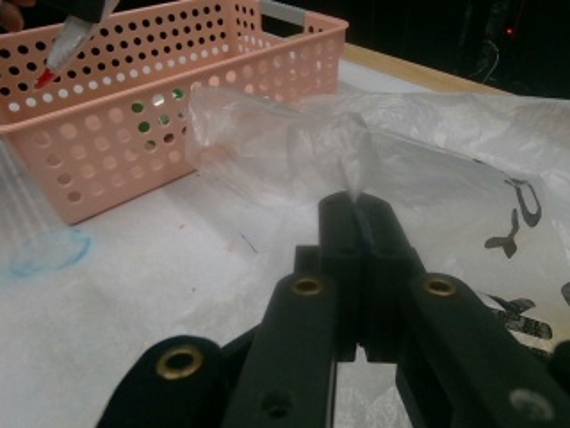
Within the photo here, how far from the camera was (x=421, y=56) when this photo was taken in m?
1.469

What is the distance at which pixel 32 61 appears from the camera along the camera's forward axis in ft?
1.277

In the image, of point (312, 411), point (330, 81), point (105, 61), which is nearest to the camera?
point (312, 411)

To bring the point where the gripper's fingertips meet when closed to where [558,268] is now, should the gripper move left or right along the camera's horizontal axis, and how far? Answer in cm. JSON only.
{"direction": "right", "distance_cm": 13.8}

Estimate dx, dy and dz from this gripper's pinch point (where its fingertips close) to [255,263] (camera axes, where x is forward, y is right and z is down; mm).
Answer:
(132, -37, 24)

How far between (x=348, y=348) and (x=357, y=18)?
153.0cm

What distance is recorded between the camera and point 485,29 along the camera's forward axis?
5.389 feet

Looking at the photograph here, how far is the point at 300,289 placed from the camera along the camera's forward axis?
0.073m

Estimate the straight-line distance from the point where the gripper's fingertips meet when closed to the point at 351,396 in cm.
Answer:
9.9

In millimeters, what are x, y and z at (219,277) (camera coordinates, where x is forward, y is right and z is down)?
(238, -39, 38)

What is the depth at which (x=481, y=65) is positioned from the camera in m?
1.699

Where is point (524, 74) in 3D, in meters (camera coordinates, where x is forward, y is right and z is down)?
(1.662, 1.090, -0.638)

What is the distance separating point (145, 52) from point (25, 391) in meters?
0.368

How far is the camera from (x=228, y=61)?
29.6 centimetres

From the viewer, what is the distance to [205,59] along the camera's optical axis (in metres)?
0.496

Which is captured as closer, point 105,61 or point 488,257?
point 488,257

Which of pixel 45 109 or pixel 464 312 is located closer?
pixel 464 312

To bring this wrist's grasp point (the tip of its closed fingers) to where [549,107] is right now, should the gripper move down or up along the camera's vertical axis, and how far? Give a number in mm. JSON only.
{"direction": "up", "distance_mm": 82}

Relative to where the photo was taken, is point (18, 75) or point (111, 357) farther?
point (18, 75)

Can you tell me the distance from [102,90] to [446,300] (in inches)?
17.90

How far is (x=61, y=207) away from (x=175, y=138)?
9.0cm

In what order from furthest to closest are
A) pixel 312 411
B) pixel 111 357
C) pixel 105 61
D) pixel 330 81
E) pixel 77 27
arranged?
pixel 105 61 > pixel 330 81 > pixel 77 27 > pixel 111 357 > pixel 312 411

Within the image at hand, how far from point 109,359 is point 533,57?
78.16 inches

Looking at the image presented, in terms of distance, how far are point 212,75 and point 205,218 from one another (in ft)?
0.348

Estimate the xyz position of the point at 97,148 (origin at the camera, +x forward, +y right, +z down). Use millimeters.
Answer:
(268, -124, -43)

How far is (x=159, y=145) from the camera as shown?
29.4cm

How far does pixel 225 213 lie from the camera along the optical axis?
28.3 cm
